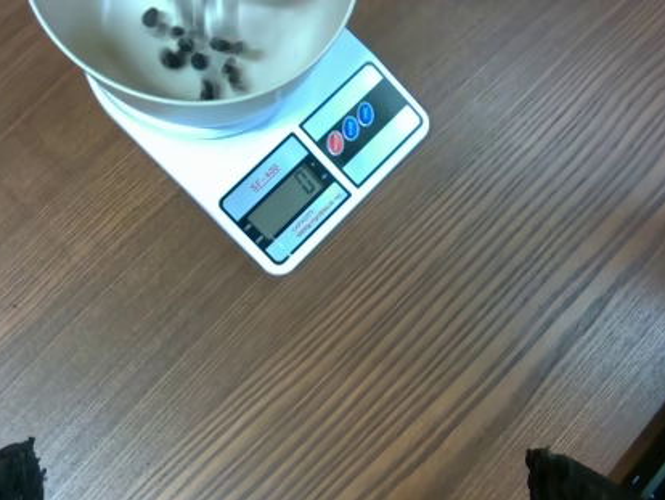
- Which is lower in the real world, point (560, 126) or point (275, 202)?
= point (560, 126)
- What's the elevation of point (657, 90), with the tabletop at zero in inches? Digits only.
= 0.0
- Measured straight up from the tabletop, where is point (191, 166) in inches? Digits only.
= 1.0
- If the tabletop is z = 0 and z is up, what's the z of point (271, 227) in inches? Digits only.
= 0.8
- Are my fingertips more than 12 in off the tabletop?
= No.
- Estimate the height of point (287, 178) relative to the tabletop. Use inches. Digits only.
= 0.8
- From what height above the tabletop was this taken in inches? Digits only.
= 13.4
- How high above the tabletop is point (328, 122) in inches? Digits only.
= 0.9
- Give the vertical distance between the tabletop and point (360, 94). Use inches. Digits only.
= 0.9
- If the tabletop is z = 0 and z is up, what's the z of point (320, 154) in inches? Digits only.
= 0.8
